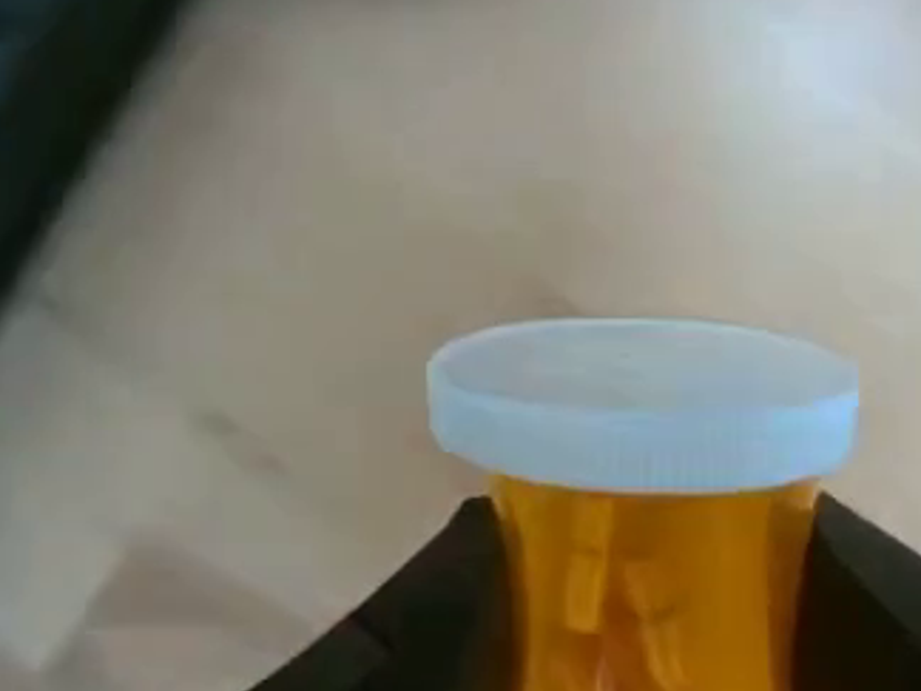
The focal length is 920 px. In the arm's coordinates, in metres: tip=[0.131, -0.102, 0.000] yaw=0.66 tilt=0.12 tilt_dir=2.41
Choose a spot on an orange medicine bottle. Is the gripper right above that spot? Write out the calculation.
Orange medicine bottle: at (632, 629)
Where the gripper would land: (634, 541)
Error right in the image ≈ -0.001 m
Error up in the image ≈ 0.000 m
Image right, in the arm's axes = (cos(yaw), sin(yaw)) = (cos(0.66), sin(0.66)) = (0.790, 0.613)
Image up, in the arm's axes = (-sin(yaw), cos(yaw)) = (-0.613, 0.790)
Move = error right × image right + error up × image up = -0.001 × (0.790, 0.613) + 0.000 × (-0.613, 0.790) = (-0.001, -0.001) m
New position = tip + move = (0.131, -0.102) + (-0.001, -0.001) = (0.130, -0.103) m
Distance to move = √((-0.001)² + (-0.001)²) = 0.001 m
Lined up (within 0.02 m)? 0.001 < 0.02, so yes
